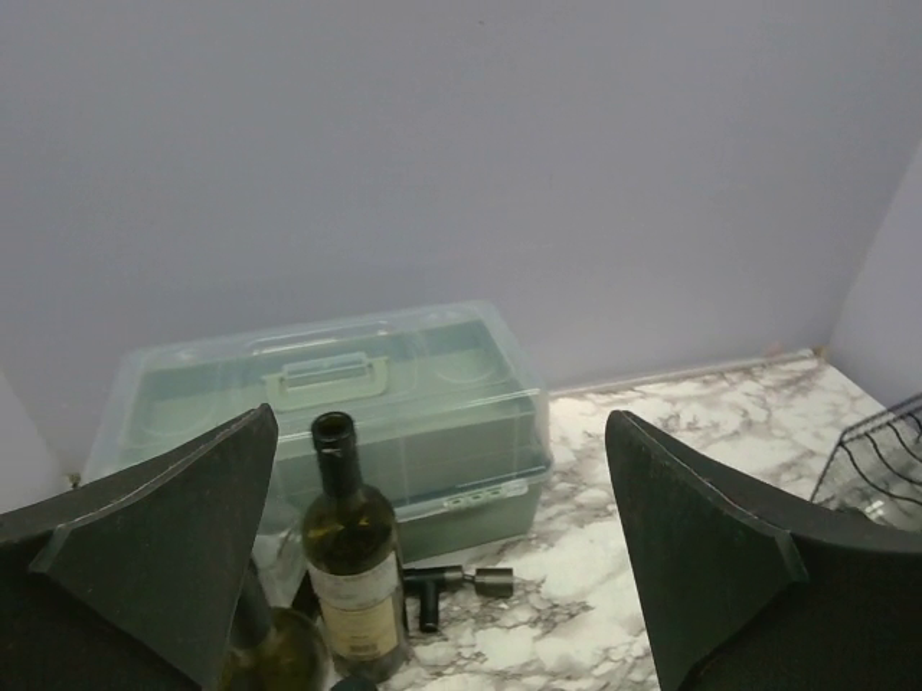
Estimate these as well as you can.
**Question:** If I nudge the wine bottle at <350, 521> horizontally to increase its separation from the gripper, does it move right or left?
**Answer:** left

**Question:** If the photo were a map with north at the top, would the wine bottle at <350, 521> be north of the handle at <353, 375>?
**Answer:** no

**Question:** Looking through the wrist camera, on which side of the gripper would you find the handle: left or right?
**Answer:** left

